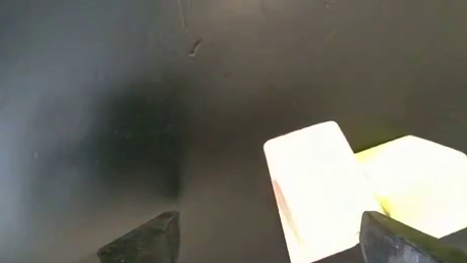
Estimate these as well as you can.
Is the gripper positioned right of where the pale tan block at pixel (317,192) is? (yes/no)
no
Seen in this image, does the yellow cube at pixel (421,182) lie left or right of the gripper?
right
Up or down: which image direction moves the gripper away from the pale tan block at pixel (317,192)?
down
